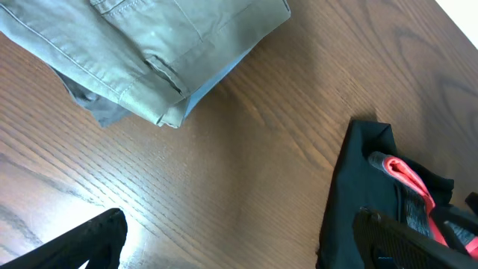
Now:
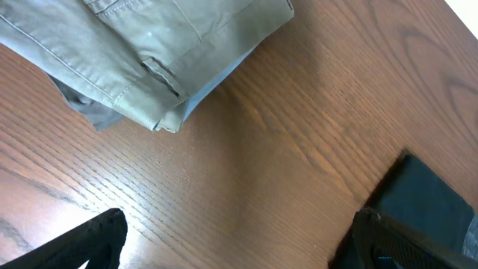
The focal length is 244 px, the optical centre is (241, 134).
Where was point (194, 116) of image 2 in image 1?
[195, 112]
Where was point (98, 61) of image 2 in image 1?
[104, 59]
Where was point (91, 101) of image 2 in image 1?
[97, 98]
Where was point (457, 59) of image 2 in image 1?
[449, 58]
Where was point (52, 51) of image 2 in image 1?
[61, 49]
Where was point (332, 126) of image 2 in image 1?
[329, 123]
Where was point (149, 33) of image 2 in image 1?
[152, 33]
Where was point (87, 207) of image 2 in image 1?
[91, 200]
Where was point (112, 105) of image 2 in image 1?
[118, 100]
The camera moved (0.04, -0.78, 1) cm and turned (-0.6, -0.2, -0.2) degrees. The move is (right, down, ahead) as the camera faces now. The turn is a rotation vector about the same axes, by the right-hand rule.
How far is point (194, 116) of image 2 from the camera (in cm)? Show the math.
Same point in image 1: (195, 112)
Lens distortion: small
Without the rotation = (195, 112) rotated by (0.6, 0.2, 0.2) degrees = (196, 109)
Disparity in y = 109 − 116 = -7 px, too small to triangulate
Depth by eye ≈ 27.9 cm
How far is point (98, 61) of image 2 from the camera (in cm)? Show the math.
Same point in image 1: (104, 59)
Lens distortion: small
Without the rotation = (104, 59) rotated by (0.6, 0.2, 0.2) degrees = (105, 56)
Disparity in x = 105 − 98 = 7 px, too small to triangulate
Depth by eye ≈ 19.3 cm
